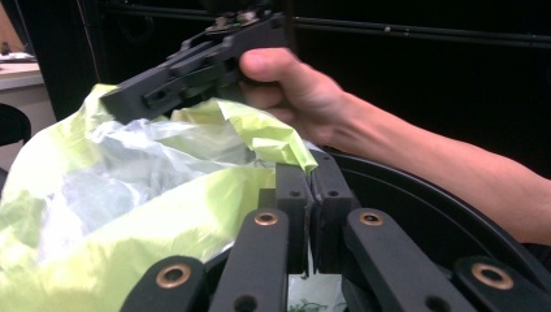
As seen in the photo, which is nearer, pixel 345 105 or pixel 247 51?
pixel 247 51

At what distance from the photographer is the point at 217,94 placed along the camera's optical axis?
7.22 inches

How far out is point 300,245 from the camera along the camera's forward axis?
0.275 feet

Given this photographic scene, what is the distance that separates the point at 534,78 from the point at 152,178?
1266 millimetres

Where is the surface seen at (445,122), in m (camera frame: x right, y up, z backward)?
(0.651, 0.128, -1.080)

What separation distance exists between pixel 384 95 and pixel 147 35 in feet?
3.584

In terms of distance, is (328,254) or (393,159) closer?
(328,254)

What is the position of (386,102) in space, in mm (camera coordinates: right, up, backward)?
(436, 213, -1109)

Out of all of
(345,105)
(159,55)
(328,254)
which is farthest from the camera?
(159,55)

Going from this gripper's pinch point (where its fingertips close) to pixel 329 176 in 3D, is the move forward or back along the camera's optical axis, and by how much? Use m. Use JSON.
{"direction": "back", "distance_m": 0.019}

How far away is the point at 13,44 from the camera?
1.855 m

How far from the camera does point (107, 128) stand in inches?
6.04

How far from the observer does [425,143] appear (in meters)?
0.264

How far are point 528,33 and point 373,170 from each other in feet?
3.490

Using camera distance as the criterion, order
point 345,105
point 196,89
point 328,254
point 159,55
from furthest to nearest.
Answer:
point 159,55
point 345,105
point 196,89
point 328,254

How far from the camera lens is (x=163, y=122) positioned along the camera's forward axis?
0.542 ft

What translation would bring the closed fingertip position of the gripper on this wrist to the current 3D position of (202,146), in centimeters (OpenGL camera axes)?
(-5.2, 1.3, -4.9)

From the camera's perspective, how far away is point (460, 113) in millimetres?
1052

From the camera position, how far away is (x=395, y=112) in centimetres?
111.5

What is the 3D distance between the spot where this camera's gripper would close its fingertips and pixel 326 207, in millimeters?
33

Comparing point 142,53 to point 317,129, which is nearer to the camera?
point 317,129

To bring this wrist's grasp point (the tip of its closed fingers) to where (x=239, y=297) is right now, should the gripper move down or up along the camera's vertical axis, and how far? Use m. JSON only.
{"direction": "down", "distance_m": 0.017}

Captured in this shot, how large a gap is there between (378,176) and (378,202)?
25 millimetres

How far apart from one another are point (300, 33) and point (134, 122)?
1.062 metres

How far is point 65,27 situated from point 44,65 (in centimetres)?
17.5

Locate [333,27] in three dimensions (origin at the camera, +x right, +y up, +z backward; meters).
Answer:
(0.214, 0.478, -1.049)

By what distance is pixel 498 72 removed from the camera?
0.971m
